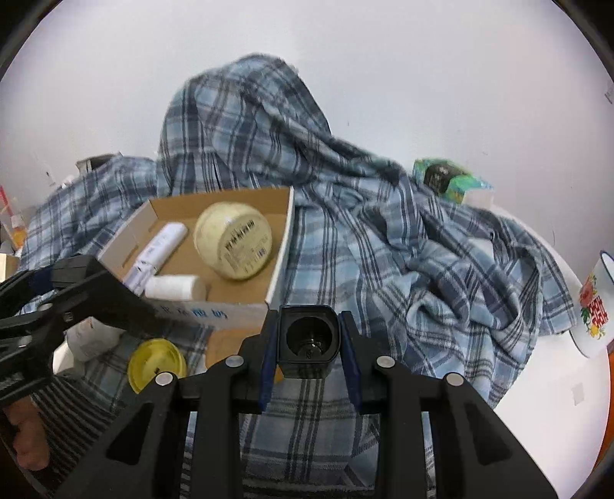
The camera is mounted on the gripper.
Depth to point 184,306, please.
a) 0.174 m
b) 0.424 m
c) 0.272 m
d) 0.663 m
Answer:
a
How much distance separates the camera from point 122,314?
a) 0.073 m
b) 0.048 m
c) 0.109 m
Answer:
c
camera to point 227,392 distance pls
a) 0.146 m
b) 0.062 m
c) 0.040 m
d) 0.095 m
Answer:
b
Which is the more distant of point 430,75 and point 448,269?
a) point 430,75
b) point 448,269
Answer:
a
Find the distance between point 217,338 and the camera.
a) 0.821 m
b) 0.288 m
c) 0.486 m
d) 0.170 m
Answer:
d
